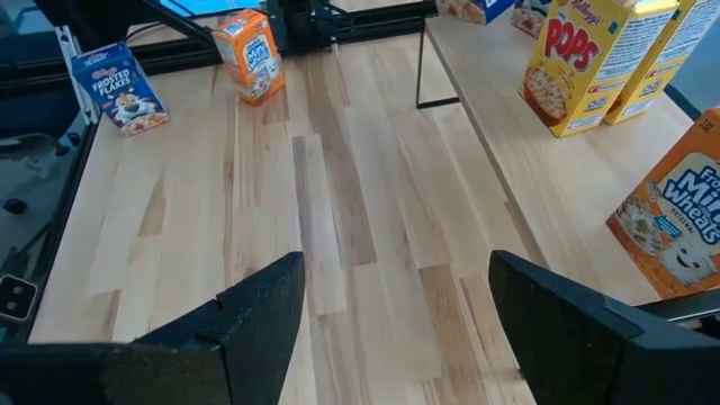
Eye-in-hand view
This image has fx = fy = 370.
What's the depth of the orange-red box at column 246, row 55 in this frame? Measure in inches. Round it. Roughly 21in
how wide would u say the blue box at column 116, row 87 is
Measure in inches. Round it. Roughly 3in
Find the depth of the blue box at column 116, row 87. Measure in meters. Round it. Roughly 0.52m
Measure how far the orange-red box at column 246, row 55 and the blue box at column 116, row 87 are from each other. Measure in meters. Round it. Roughly 0.19m
